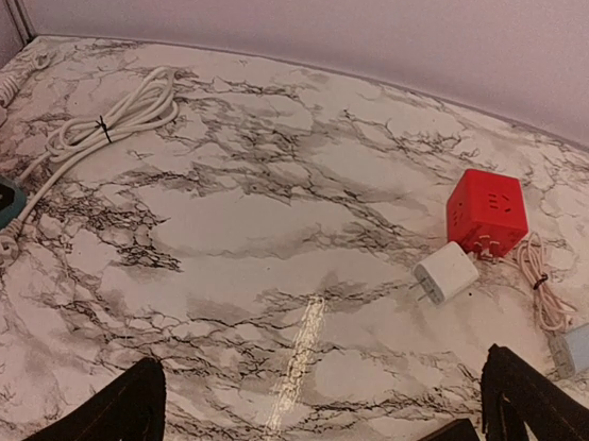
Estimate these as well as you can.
[request] If a wipe transition reveals the image starting from the left edge, is the gripper revealed before or after the white adapter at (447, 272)?
[reply] before
[request] In a per-half count of items, which half's total, left or right, does the red socket cube at (485, 208) add to?
[reply] right
[request] Should someone behind the camera, looking the same way, grab the white adapter with their right or left hand if they want to reach across their body?
[reply] left
